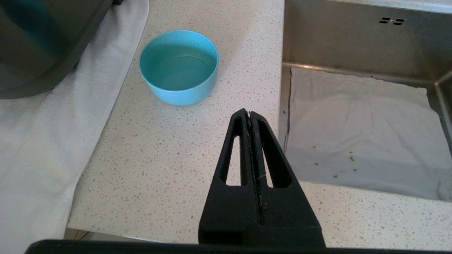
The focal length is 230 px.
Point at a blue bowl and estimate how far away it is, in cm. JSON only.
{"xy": [178, 67], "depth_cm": 35.5}
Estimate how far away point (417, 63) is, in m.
0.57
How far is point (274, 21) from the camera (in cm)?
42.6
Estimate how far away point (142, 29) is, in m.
0.40
